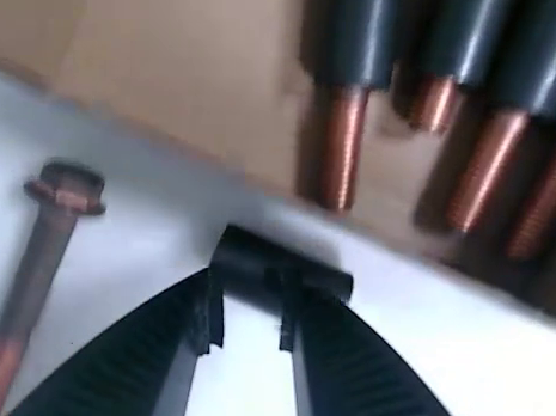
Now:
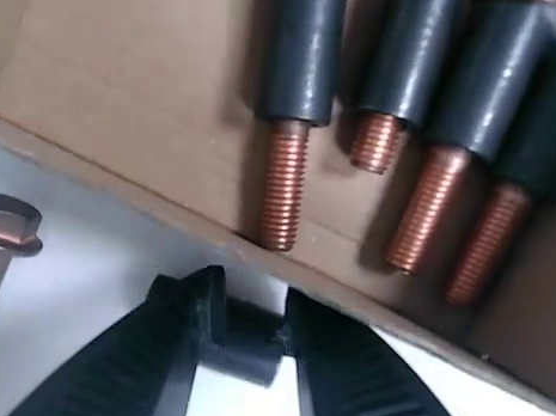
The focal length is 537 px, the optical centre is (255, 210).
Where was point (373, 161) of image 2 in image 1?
[432, 124]
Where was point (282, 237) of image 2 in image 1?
[341, 199]
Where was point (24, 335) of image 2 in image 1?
[90, 294]
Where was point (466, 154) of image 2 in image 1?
[527, 115]
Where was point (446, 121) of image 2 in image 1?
[506, 84]
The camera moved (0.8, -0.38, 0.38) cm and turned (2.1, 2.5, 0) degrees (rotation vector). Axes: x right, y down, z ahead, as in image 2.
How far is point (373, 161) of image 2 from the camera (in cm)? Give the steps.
Match in image 1: (432, 124)
Lens distortion: small
With the camera's turn undone = (432, 124) rotated by (-2.1, -2.5, 0) degrees = (406, 145)
Shift in x = 406 - 373 = 33 px
Pixels from centre = 406 - 255 = 151 px
Depth = (focal length * move right - pixels from centre * move ahead) / shift = (537 * 0.8 - 151 * 0.38) / 33 = (429.6 - 57.38) / 33 = 372.22 / 33 = 11.3 cm
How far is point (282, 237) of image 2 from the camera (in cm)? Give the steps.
Match in image 1: (341, 199)
Lens distortion: small
With the camera's turn undone = (341, 199) rotated by (-2.1, -2.5, 0) degrees = (317, 219)
Shift in x = 317 - 282 = 35 px
Pixels from centre = 317 - 255 = 62 px
Depth = (focal length * move right - pixels from centre * move ahead) / shift = (537 * 0.8 - 62 * 0.38) / 35 = (429.6 - 23.56) / 35 = 406.04 / 35 = 11.6 cm
